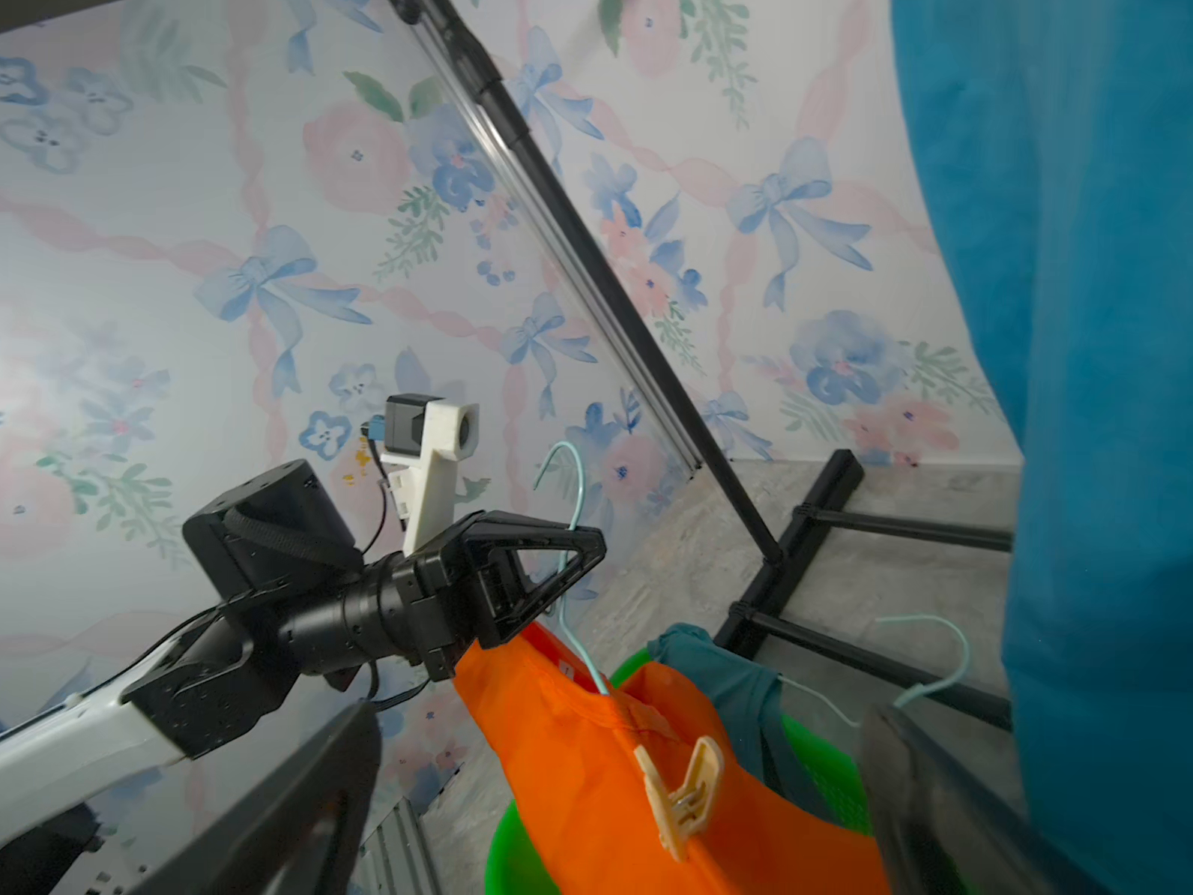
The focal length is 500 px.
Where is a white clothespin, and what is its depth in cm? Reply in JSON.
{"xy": [682, 809], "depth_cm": 22.0}
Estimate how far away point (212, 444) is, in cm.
62.3
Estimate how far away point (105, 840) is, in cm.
38.6
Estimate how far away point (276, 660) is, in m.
0.306
